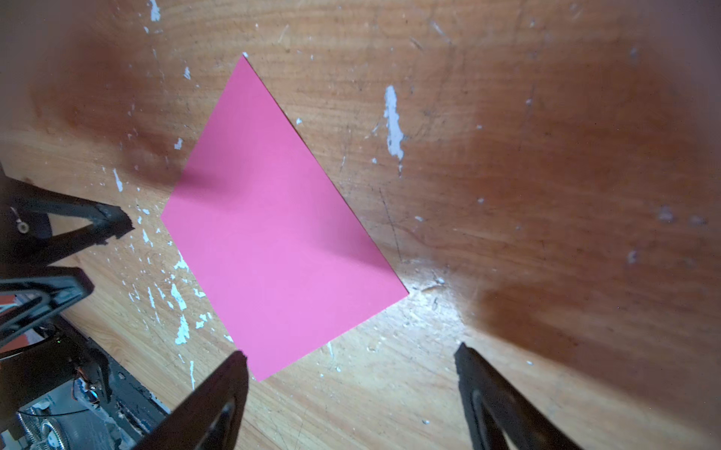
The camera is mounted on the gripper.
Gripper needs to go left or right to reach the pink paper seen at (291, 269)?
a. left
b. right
a
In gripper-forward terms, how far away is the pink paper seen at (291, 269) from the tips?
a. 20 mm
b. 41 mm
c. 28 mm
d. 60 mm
d
